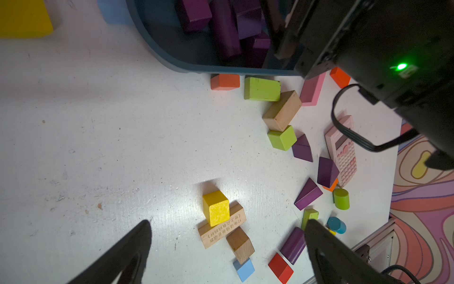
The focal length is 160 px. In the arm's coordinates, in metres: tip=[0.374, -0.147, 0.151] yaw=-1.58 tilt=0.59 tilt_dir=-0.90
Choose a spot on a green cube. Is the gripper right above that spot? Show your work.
Green cube: pixel (282, 137)
Spot straight below the gripper: (181, 169)
Error right in the picture ~ 0.151 m
Error up in the picture ~ 0.035 m
Picture right, in the arm's axes = (cos(yaw), sin(yaw)) = (cos(-1.58), sin(-1.58)) = (-0.009, -1.000)
Picture up, in the arm's axes = (-sin(yaw), cos(yaw)) = (1.000, -0.009)
Move = error right * picture right + error up * picture up = 0.151 * (-0.009, -1.000) + 0.035 * (1.000, -0.009) = (0.034, -0.151) m
Target = tip + move = (0.374, -0.147) + (0.034, -0.151) = (0.408, -0.298) m
Length of the move = sqrt(0.034**2 + (-0.151)**2) = 0.155 m
Lined up (within 0.02 m)? 0.155 >= 0.02, so no
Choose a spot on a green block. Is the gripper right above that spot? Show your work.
Green block: pixel (262, 89)
Spot straight below the gripper: (181, 169)
Error right in the picture ~ 0.117 m
Error up in the picture ~ 0.104 m
Picture right, in the arm's axes = (cos(yaw), sin(yaw)) = (cos(-1.58), sin(-1.58)) = (-0.009, -1.000)
Picture up, in the arm's axes = (-sin(yaw), cos(yaw)) = (1.000, -0.009)
Move = error right * picture right + error up * picture up = 0.117 * (-0.009, -1.000) + 0.104 * (1.000, -0.009) = (0.103, -0.118) m
Target = tip + move = (0.374, -0.147) + (0.103, -0.118) = (0.477, -0.265) m
Length of the move = sqrt(0.103**2 + (-0.118)**2) = 0.157 m
Lined up (within 0.02 m)? 0.157 >= 0.02, so no
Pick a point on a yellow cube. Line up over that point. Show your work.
Yellow cube: pixel (216, 207)
Spot straight below the gripper: (181, 169)
Error right in the picture ~ 0.037 m
Error up in the picture ~ -0.047 m
Picture right, in the arm's axes = (cos(yaw), sin(yaw)) = (cos(-1.58), sin(-1.58)) = (-0.009, -1.000)
Picture up, in the arm's axes = (-sin(yaw), cos(yaw)) = (1.000, -0.009)
Move = error right * picture right + error up * picture up = 0.037 * (-0.009, -1.000) + (-0.047) * (1.000, -0.009) = (-0.047, -0.037) m
Target = tip + move = (0.374, -0.147) + (-0.047, -0.037) = (0.327, -0.184) m
Length of the move = sqrt((-0.047)**2 + (-0.037)**2) = 0.060 m
Lined up to begin with (within 0.02 m)? 0.060 >= 0.02, so no
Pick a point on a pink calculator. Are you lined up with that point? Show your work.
Pink calculator: pixel (342, 152)
Spot straight below the gripper: (181, 169)
Error right in the picture ~ 0.346 m
Error up in the picture ~ -0.007 m, ignoring height (the point only appears above the landing spot because of the viewpoint)
Picture right, in the arm's axes = (cos(yaw), sin(yaw)) = (cos(-1.58), sin(-1.58)) = (-0.009, -1.000)
Picture up, in the arm's axes = (-sin(yaw), cos(yaw)) = (1.000, -0.009)
Move = error right * picture right + error up * picture up = 0.346 * (-0.009, -1.000) + (-0.007) * (1.000, -0.009) = (-0.010, -0.346) m
Target = tip + move = (0.374, -0.147) + (-0.010, -0.346) = (0.364, -0.493) m
Length of the move = sqrt((-0.010)**2 + (-0.346)**2) = 0.346 m
Lined up (within 0.02 m)? 0.346 >= 0.02, so no
